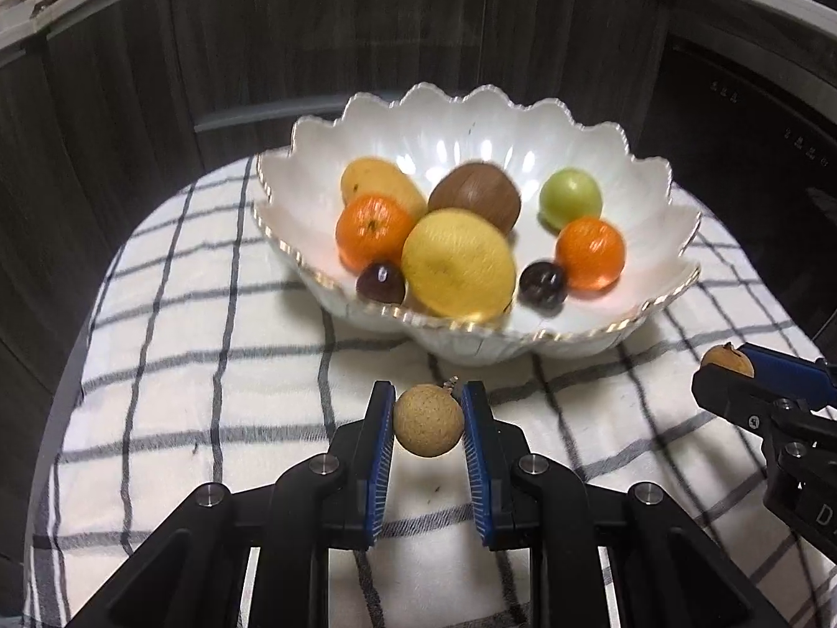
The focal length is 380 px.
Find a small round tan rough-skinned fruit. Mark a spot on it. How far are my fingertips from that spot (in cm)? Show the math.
Where the fingertips would meet: at (427, 395), depth ≈ 13.1 cm
Small round tan rough-skinned fruit: at (430, 421), depth ≈ 10.8 cm
Forward = object depth − fingertip depth = 10.8 − 13.1 = -2.3 cm
Right of the fingertips ≈ 0.1 cm
Down from the fingertips ≈ 0.2 cm
Distance = √(forward² + right² + down²) = √((-2.3)² + 0.1² + 0.2²) = 2.3 cm
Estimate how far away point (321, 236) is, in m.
0.239
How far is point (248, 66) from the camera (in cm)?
57.4
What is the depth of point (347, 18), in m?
0.547
